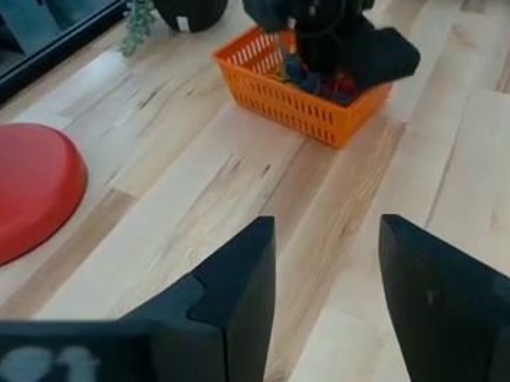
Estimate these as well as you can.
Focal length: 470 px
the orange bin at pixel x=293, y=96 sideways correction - Left: 0.7 centimeters.
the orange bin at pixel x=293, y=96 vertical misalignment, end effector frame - Down: 3.4 centimeters.
